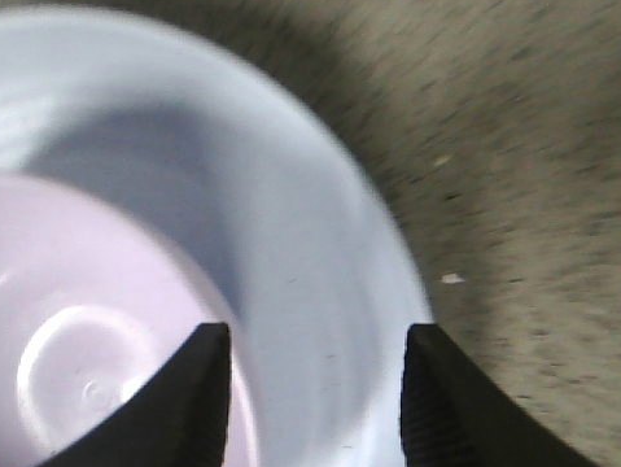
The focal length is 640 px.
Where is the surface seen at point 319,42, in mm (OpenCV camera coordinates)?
(3, -59, 196)

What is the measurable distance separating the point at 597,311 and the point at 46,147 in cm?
17.4

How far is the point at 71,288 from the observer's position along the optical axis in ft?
0.651

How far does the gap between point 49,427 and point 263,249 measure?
0.086m

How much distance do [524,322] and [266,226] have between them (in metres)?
0.082

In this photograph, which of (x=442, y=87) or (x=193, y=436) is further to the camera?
(x=442, y=87)

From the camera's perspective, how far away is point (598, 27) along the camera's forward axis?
18.4cm

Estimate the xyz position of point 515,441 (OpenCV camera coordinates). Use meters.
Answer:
(0.025, 0.025, 0.079)

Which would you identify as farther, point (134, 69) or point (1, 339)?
point (1, 339)

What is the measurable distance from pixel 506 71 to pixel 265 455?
0.447ft

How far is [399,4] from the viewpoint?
0.192m

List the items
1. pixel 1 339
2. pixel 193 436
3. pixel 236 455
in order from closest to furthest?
pixel 193 436 < pixel 236 455 < pixel 1 339

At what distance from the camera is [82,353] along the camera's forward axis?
20.1cm

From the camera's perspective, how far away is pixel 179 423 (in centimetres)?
8.2

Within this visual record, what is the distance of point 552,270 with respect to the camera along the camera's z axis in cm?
19.0

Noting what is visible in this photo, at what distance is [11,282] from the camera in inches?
7.92

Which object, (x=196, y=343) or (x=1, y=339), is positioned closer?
(x=196, y=343)

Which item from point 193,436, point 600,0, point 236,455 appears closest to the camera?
point 193,436

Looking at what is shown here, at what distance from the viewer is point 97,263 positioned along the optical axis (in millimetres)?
194

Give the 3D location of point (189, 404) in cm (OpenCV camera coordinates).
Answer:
(-1.6, 2.3, 8.7)

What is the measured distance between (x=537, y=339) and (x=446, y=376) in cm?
10.8

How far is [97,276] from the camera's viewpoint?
195mm

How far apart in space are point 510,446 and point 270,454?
5.25 inches
